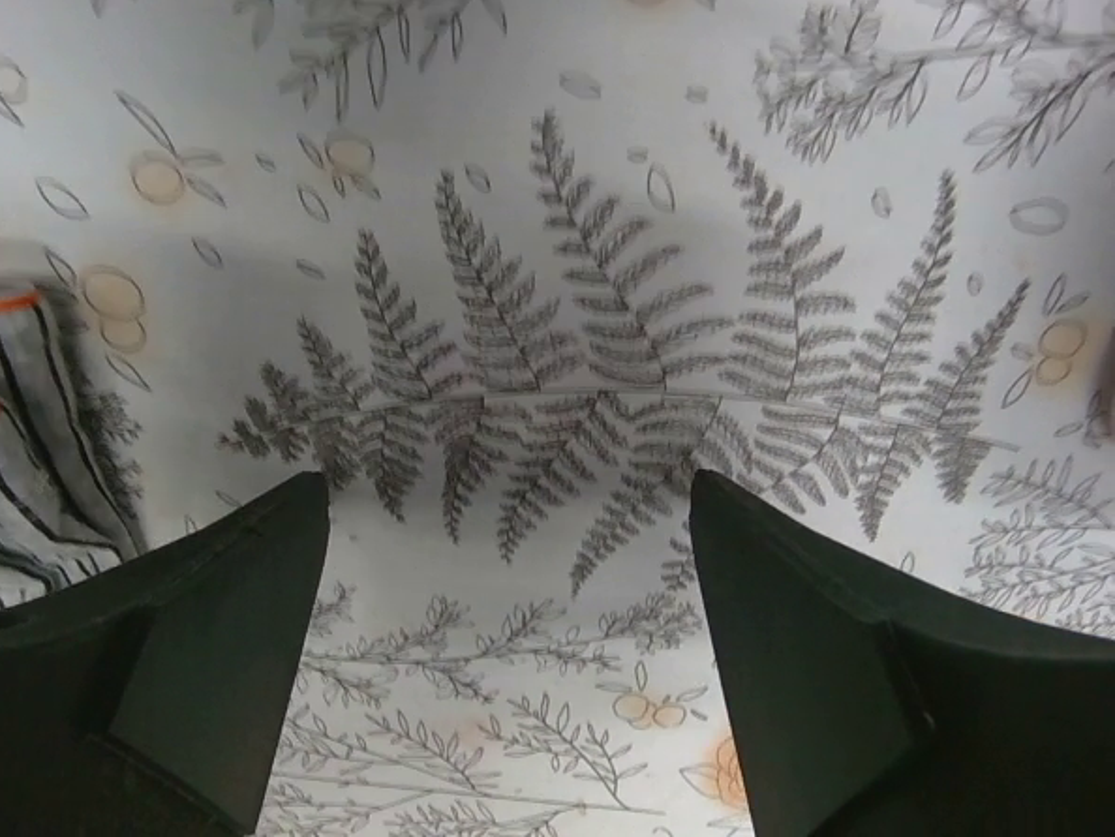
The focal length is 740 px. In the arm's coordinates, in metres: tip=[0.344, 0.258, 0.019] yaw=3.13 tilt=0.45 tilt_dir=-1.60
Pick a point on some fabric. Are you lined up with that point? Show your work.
Fabric: at (504, 231)
Spot straight below the gripper: (508, 477)
Error right in the image ≈ -0.001 m
Error up in the image ≈ 0.052 m
Image right, in the arm's axes = (cos(yaw), sin(yaw)) = (cos(3.13), sin(3.13)) = (-1.000, 0.012)
Image up, in the arm's axes = (-sin(yaw), cos(yaw)) = (-0.012, -1.000)
Move = error right × image right + error up × image up = -0.001 × (-1.000, 0.012) + 0.052 × (-0.012, -1.000) = (0.000, -0.052) m
Target = tip + move = (0.344, 0.258) + (0.000, -0.052) = (0.344, 0.206) m
Length of the move = √(0.000² + (-0.052)²) = 0.052 m
Lined up (within 0.02 m)? 0.052 ≥ 0.02, so no
